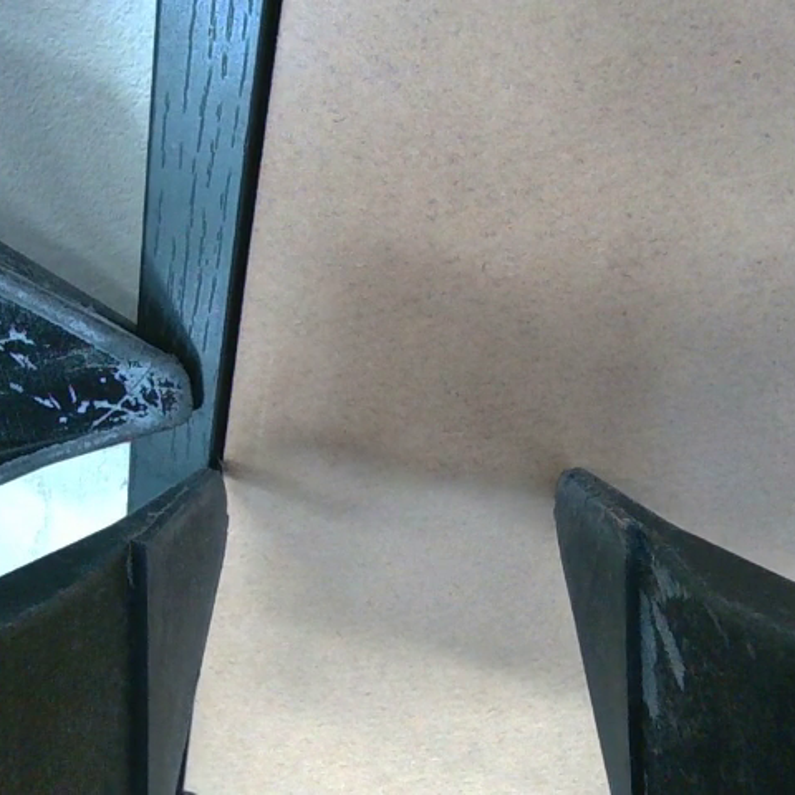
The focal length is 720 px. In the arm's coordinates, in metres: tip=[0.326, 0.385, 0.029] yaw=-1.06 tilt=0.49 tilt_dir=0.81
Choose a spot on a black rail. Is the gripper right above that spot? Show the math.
Black rail: at (206, 183)
Going straight down, the gripper lands at: (399, 459)
Error right in the image ≈ -0.040 m
Error up in the image ≈ 0.058 m
Image right, in the arm's axes = (cos(yaw), sin(yaw)) = (cos(-1.06), sin(-1.06)) = (0.489, -0.872)
Image up, in the arm's axes = (-sin(yaw), cos(yaw)) = (0.872, 0.489)
Move = error right · image right + error up · image up = -0.040 · (0.489, -0.872) + 0.058 · (0.872, 0.489) = (0.031, 0.063) m
Target = tip + move = (0.326, 0.385) + (0.031, 0.063) = (0.357, 0.448) m
Length of the move = √(0.031² + 0.063²) = 0.070 m
Lined up (within 0.02 m)? 0.070 ≥ 0.02, so no
